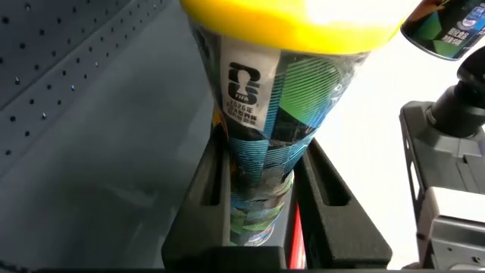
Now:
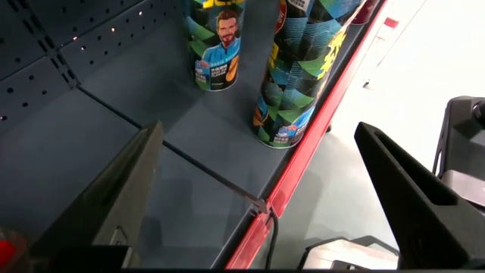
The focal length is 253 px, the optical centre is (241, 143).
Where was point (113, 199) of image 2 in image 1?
on the gripper
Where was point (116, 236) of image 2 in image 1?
on the gripper
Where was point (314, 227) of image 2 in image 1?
hidden
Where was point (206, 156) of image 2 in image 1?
out of view
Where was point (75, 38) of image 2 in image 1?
out of view
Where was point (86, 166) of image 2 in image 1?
out of view
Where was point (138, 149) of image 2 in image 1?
on the gripper
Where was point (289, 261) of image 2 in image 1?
out of view
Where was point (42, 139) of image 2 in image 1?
out of view
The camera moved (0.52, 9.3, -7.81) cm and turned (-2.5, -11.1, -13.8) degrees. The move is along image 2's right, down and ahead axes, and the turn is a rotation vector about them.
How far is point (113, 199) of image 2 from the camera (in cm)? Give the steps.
Same point in image 1: it moves with the camera, so can't triangulate
Depth ≈ 7.8 cm
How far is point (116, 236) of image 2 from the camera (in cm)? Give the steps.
Same point in image 1: it moves with the camera, so can't triangulate
Depth ≈ 7.8 cm
